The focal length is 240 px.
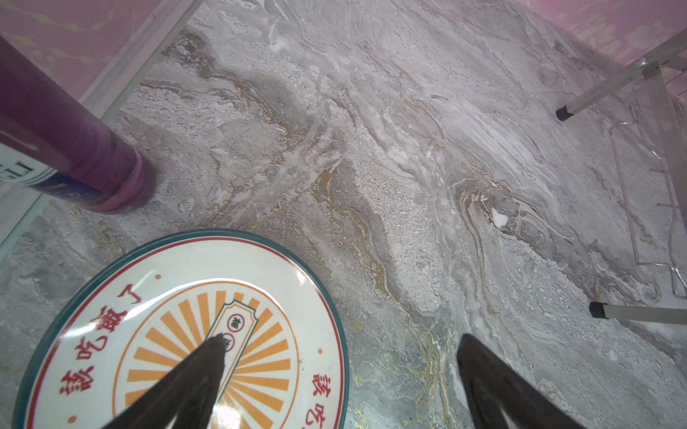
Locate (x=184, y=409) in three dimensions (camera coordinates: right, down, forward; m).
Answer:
(-0.047, 0.056, 0.072)

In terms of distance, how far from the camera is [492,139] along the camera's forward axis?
28.7 cm

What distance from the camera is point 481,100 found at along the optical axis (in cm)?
29.8

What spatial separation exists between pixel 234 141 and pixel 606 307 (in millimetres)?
407

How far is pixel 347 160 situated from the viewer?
24.4 centimetres

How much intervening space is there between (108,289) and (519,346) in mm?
349

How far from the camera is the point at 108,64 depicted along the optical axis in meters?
0.261

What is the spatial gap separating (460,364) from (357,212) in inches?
6.00

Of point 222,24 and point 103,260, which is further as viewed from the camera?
point 222,24

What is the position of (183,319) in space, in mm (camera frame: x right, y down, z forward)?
(-119, 77, 181)

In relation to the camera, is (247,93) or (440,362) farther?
(247,93)

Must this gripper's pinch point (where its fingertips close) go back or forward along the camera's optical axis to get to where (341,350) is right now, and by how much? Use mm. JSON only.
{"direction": "forward", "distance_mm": 88}

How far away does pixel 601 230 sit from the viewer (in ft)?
0.950

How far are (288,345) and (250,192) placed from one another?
0.410 feet

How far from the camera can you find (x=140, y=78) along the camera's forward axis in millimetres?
223

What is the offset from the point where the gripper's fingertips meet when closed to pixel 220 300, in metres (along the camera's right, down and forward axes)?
(-0.093, 0.015, 0.095)

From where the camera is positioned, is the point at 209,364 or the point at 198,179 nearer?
the point at 209,364

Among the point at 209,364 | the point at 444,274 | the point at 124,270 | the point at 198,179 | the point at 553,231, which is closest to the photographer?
the point at 209,364

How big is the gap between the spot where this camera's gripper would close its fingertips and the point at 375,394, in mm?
145

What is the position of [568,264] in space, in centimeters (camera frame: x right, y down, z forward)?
(25.5, 5.7, 26.9)

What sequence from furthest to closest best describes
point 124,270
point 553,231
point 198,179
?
point 553,231
point 198,179
point 124,270

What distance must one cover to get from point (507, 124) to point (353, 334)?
293 millimetres

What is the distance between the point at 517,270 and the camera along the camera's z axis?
0.254 metres

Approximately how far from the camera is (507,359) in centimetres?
23.1

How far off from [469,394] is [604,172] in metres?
0.387

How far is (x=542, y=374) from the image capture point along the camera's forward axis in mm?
234

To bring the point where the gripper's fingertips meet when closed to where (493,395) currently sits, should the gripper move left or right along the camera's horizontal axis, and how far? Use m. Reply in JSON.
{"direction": "right", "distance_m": 0.048}
